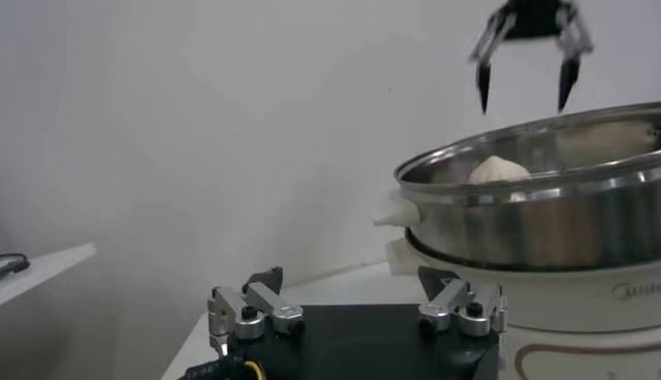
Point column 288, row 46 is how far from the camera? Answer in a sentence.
Point column 288, row 46 has a depth from the camera of 60.6 cm.
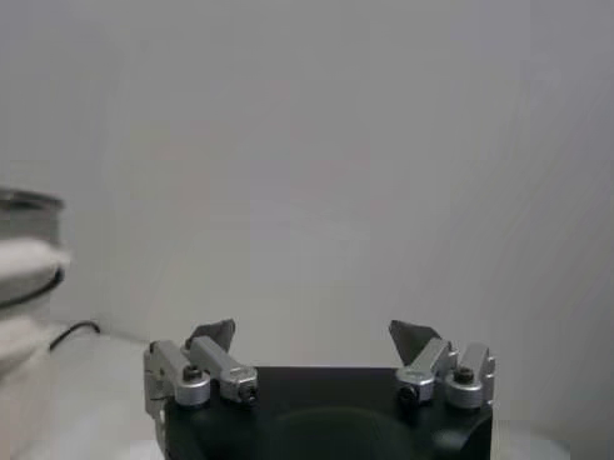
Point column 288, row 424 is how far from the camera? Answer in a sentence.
Point column 288, row 424 has a depth from the camera of 12.8 cm.
